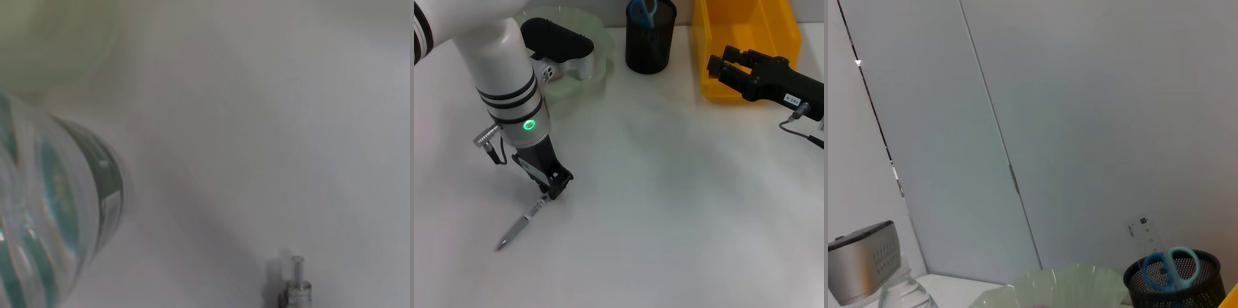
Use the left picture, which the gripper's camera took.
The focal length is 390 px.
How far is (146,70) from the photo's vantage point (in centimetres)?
20.3

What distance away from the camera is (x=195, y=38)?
202mm

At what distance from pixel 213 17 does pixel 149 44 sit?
0.117ft

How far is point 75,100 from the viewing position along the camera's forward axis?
0.205 m

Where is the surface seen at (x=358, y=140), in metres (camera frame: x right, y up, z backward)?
(0.083, 0.008, -0.206)

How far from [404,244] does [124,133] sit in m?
0.155

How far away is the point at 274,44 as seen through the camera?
0.672 ft

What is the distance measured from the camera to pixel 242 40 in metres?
0.202

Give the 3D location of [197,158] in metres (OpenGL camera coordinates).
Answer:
(-0.002, -0.001, -0.205)

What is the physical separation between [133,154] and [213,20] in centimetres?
8.1

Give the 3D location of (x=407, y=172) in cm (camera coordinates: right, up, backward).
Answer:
(10.8, -0.9, -20.5)

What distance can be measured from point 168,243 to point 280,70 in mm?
108

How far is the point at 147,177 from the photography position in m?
0.203

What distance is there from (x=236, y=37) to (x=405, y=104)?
9.4cm

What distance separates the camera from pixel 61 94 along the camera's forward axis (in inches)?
8.08

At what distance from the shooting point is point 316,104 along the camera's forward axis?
206 mm

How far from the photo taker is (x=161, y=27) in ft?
0.663
